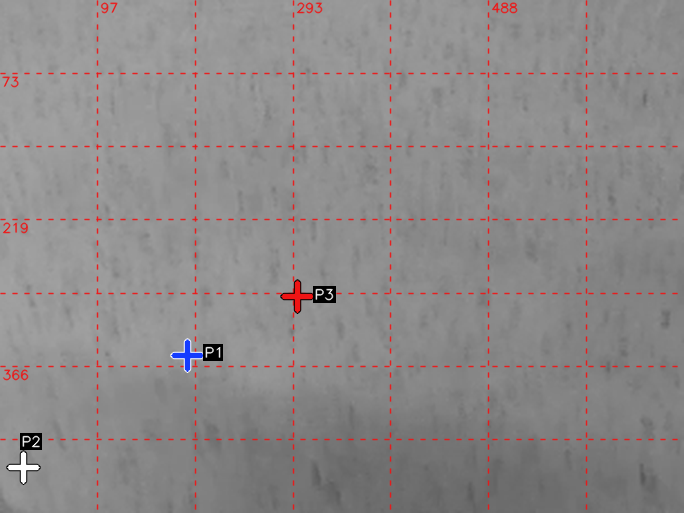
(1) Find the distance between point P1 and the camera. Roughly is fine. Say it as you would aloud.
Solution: twenty-five centimetres
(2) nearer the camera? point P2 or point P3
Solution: point P2
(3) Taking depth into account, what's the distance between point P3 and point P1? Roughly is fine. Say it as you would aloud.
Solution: four centimetres
